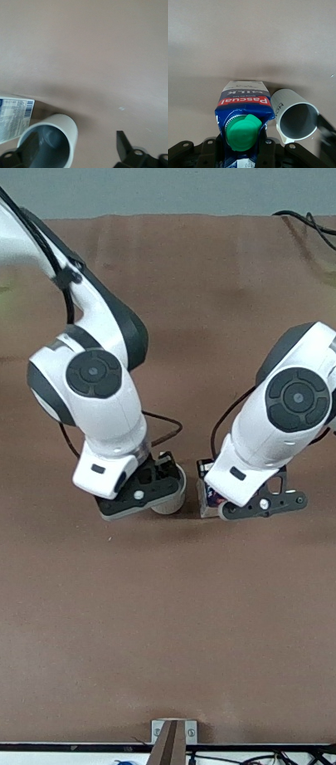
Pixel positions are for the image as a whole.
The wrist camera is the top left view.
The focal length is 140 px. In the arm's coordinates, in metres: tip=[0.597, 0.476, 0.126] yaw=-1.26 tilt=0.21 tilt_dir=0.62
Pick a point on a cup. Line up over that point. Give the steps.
Cup: at (52, 142)
Where the gripper would land: (84, 117)
Error right in the image ~ -0.062 m
Error up in the image ~ -0.045 m
Image right, in the arm's axes = (cos(yaw), sin(yaw)) = (cos(-1.26), sin(-1.26)) = (0.306, -0.952)
Image up, in the arm's axes = (-sin(yaw), cos(yaw)) = (0.952, 0.306)
Move = error right * image right + error up * image up = -0.062 * (0.306, -0.952) + (-0.045) * (0.952, 0.306) = (-0.062, 0.045) m
New position = tip + move = (0.597, 0.476) + (-0.062, 0.045) = (0.535, 0.521) m
Distance to move = sqrt((-0.062)**2 + 0.045**2) = 0.077 m
Lined up to begin with (within 0.02 m)? 0.077 >= 0.02, so no
